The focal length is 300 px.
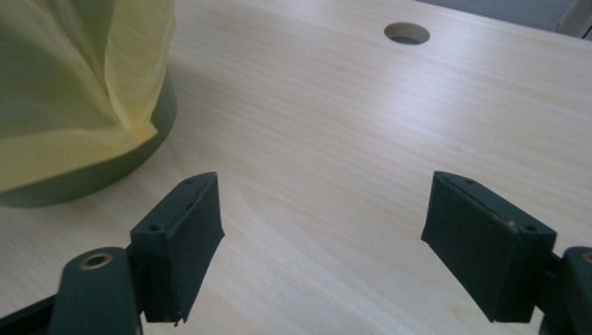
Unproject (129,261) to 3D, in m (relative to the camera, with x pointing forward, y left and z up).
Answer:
(0.064, 0.035, -0.020)

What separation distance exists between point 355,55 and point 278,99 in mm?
105

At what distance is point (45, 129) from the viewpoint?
0.551 feet

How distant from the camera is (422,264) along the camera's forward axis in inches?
7.23

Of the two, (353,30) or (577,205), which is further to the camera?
(353,30)

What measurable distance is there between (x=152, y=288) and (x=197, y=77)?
10.27 inches

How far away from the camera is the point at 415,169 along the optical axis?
0.23 metres

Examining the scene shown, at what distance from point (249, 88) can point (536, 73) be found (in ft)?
0.92

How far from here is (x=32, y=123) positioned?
0.534ft

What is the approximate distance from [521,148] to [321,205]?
0.17 metres

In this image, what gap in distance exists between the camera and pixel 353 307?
0.17m

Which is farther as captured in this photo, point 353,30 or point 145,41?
point 353,30

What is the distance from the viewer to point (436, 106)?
0.877 ft

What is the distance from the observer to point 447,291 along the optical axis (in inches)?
6.87

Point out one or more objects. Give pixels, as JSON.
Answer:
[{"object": "yellow film", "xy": [77, 84]}]

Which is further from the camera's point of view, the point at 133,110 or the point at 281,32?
the point at 281,32

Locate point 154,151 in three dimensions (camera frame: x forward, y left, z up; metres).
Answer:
(0.237, 0.110, 0.014)

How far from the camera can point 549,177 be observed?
8.74 inches
